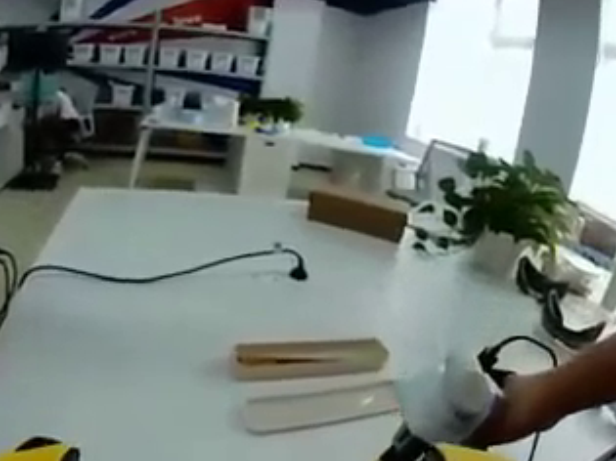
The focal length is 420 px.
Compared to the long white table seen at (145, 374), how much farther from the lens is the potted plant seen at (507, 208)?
0.602 m.

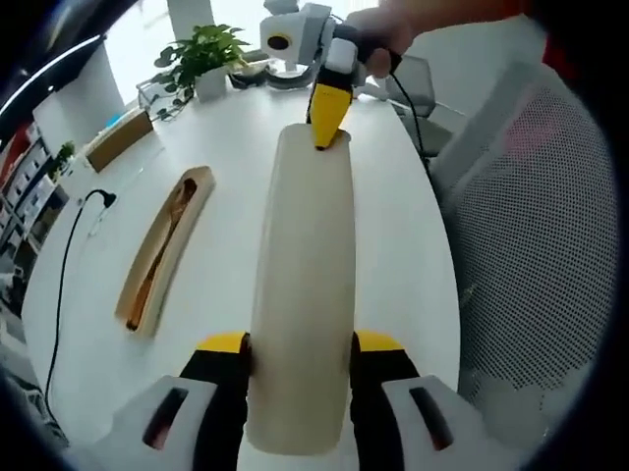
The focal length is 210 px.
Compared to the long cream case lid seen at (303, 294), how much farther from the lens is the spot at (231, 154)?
0.220 m.

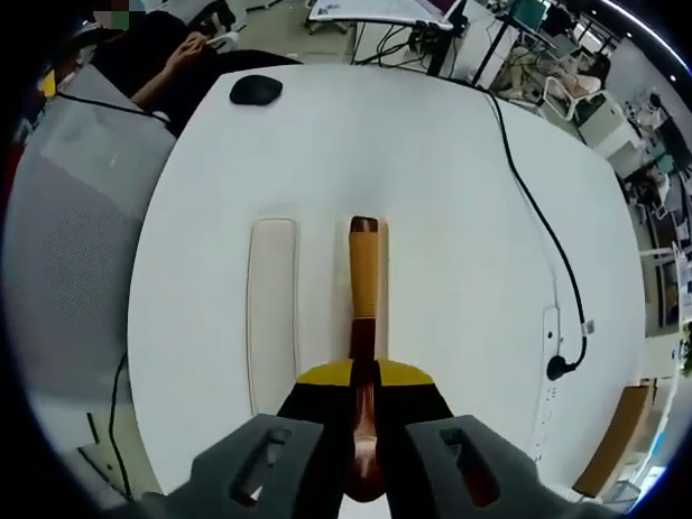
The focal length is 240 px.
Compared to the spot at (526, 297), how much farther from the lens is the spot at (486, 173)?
0.047 m.

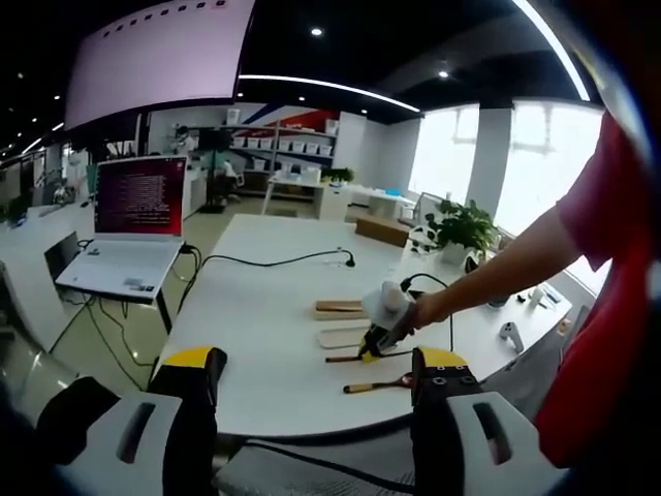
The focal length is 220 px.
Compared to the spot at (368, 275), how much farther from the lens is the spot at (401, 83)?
2.371 m.

